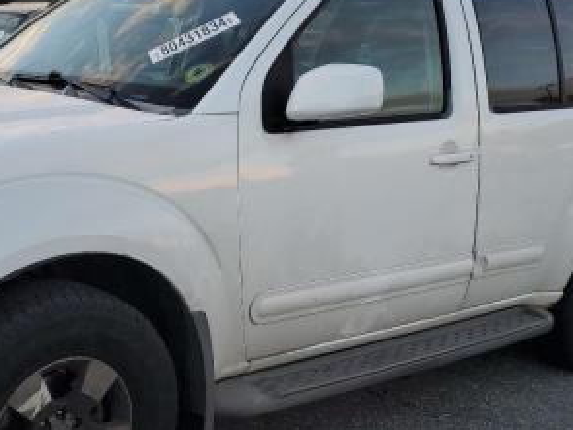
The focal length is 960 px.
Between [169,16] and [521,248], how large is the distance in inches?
70.8

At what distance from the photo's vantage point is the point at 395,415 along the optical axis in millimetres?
4225

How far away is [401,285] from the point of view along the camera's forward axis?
12.2 feet

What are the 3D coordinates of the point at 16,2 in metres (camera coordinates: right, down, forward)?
(-3.05, -2.40, 10.73)

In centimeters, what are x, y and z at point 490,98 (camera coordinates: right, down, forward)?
(81, -46, 400)

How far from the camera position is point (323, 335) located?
11.5 ft

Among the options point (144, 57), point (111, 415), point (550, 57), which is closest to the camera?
point (111, 415)

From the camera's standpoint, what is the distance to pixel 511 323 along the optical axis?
14.0 ft

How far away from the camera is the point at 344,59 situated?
11.6ft

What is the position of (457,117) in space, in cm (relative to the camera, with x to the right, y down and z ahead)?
(65, -37, 384)

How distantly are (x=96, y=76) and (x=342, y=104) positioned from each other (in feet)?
3.02

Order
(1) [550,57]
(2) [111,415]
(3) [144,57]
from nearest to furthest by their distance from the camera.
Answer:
(2) [111,415], (3) [144,57], (1) [550,57]

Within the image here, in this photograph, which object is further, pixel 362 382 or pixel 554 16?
pixel 554 16

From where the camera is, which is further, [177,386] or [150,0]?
[150,0]

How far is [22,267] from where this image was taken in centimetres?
254

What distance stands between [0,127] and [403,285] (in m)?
1.66

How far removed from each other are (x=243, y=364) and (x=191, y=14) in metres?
1.28

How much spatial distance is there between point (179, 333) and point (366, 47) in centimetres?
129

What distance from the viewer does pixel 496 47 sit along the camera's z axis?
4085 mm

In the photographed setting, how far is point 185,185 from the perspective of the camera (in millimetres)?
2972

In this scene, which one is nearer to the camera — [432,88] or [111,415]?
[111,415]

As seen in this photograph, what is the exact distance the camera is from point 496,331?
13.7 ft

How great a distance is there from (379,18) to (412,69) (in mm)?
235
